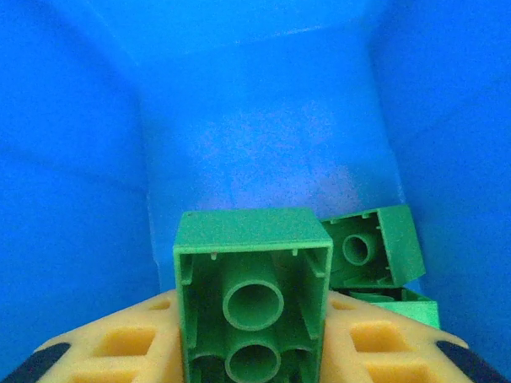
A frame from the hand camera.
- How far are the fingers' ends from the green lego at (254, 235)?
- Approximately 3.3 centimetres
- How far are the fingers' ends from the blue tray at (98, 151)?
- Approximately 8.9 centimetres
